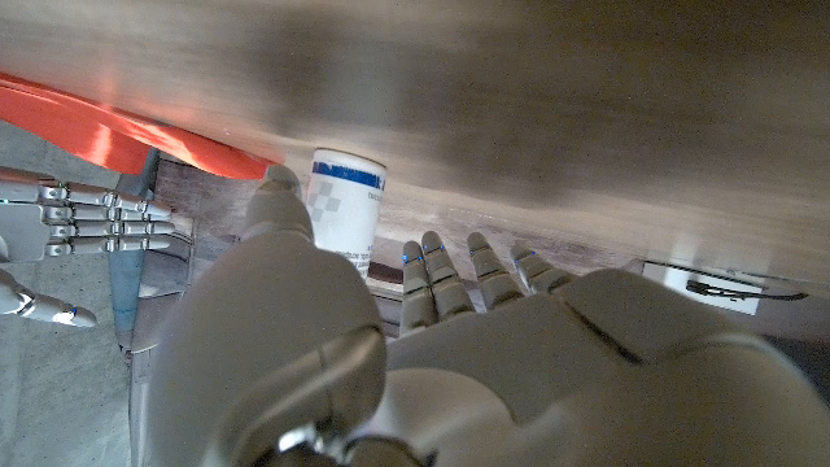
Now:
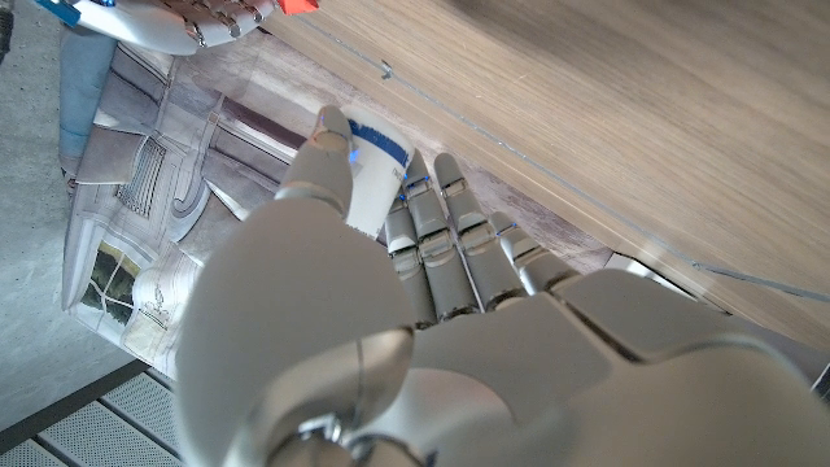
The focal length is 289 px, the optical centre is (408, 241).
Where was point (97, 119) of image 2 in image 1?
[141, 293]
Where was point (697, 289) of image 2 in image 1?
[752, 281]
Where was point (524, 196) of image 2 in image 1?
[530, 236]
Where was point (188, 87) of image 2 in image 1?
[208, 240]
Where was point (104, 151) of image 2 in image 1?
[150, 317]
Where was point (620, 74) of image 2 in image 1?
[530, 195]
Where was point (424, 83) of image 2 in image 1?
[392, 192]
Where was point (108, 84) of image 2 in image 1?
[145, 261]
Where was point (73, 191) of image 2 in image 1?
[130, 361]
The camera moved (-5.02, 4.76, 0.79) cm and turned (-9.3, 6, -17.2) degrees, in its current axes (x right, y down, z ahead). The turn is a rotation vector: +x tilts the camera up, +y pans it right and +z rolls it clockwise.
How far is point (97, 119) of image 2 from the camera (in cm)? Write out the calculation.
Match in image 1: (141, 293)
Lens distortion: small, but non-square pixels can throw off triangulation
Estimated depth ≈ 73.6 cm
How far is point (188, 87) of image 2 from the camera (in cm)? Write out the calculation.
Match in image 1: (208, 240)
Lens distortion: small, but non-square pixels can throw off triangulation
Estimated depth ≈ 72.6 cm
